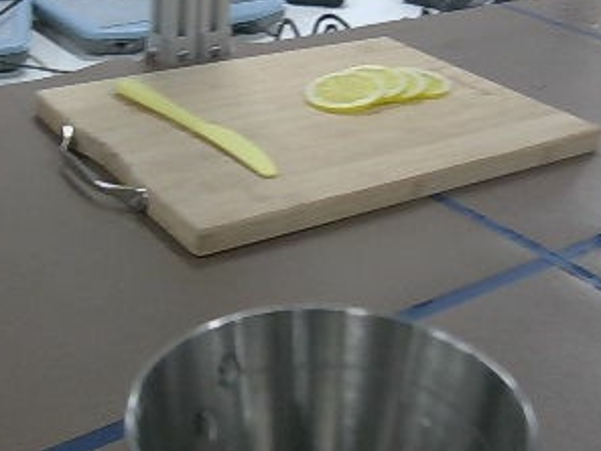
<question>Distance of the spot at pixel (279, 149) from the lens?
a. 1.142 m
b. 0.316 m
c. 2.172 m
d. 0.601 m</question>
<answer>d</answer>
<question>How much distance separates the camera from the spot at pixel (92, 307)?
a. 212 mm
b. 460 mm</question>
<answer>b</answer>
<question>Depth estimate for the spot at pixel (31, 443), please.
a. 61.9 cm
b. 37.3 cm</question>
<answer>b</answer>
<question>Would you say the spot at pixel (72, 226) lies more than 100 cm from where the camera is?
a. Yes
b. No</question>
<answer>b</answer>
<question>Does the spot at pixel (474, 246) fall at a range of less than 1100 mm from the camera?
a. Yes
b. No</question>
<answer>a</answer>
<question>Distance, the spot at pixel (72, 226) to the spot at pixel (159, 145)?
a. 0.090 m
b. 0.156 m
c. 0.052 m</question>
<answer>a</answer>
